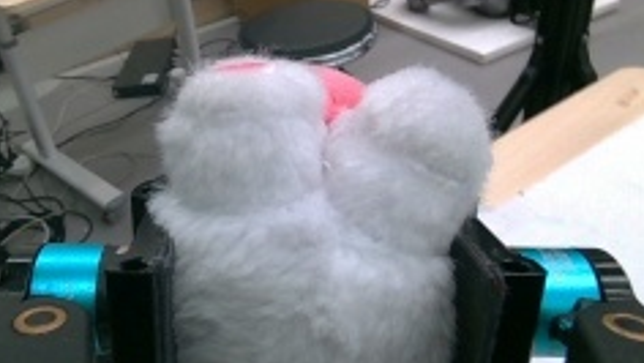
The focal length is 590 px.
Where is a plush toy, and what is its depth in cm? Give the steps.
Pixel: (326, 167)
Opposite edges: (177, 243), (451, 273)
Span in pixels = sqrt((451 - 177)^2 + (273 - 243)^2) = 276 px
Physical span ≈ 3.9 cm
Depth = focal length * physical span / span in pixels = 590 * 3.9 / 276 = 8.3 cm
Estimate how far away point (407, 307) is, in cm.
8.2
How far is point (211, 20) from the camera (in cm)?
262.1
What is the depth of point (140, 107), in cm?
211.5
